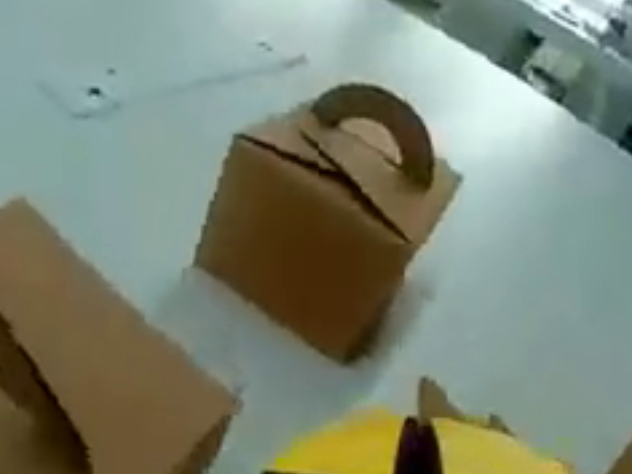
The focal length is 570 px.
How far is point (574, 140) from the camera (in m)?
0.80
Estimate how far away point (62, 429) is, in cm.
9.2
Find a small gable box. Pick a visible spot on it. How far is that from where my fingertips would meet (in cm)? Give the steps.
Where the fingertips would meet: pixel (393, 382), depth: about 12.4 cm
Small gable box: pixel (325, 210), depth: about 24.4 cm
Forward = object depth - fingertip depth = 24.4 - 12.4 = 12.0 cm
Right of the fingertips: about -3.2 cm
Down from the fingertips: about -3.0 cm
Total distance = sqrt(forward^2 + right^2 + down^2) = sqrt(12.0^2 + (-3.2)^2 + (-3.0)^2) = 12.8 cm
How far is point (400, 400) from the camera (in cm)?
26.9
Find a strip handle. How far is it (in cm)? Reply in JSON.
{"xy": [9, 352], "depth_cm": 8.7}
